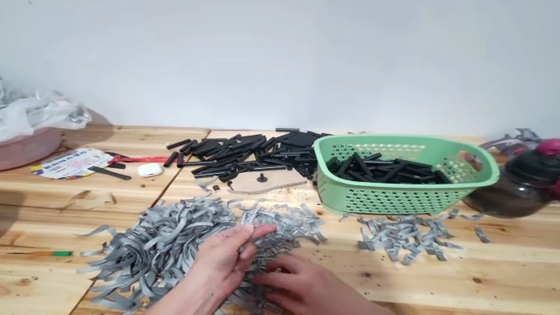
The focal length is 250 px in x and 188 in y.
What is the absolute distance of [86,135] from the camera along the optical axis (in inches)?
30.16

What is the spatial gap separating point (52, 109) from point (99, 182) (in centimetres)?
25.4

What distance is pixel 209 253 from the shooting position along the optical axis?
0.864 ft

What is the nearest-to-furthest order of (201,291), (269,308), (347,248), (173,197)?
1. (201,291)
2. (269,308)
3. (347,248)
4. (173,197)

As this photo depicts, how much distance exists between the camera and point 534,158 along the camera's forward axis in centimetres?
41.8

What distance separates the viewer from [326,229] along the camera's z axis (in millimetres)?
415

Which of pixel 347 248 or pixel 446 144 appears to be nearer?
pixel 347 248

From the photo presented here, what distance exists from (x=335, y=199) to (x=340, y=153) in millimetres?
152

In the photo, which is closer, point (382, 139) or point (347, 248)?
point (347, 248)

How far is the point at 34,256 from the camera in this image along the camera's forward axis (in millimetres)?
349

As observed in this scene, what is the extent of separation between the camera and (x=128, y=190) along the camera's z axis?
51.0 cm

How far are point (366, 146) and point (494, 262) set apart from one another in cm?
33.2

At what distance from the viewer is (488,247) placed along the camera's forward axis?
1.291 feet

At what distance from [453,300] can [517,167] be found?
296mm

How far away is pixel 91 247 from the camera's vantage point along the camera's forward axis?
1.192ft

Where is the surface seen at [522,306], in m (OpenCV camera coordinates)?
(0.317, 0.255, 0.299)

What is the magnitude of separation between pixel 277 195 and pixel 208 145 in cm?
29.8

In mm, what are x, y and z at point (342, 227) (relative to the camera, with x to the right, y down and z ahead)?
(109, 159, 421)

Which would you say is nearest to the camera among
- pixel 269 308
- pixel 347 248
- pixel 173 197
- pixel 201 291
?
pixel 201 291

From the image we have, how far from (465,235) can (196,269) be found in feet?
1.441

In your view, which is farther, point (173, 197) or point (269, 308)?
point (173, 197)

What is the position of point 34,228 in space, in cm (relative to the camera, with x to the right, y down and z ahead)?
(-43.3, 16.4, 40.4)

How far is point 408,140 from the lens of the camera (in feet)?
1.734
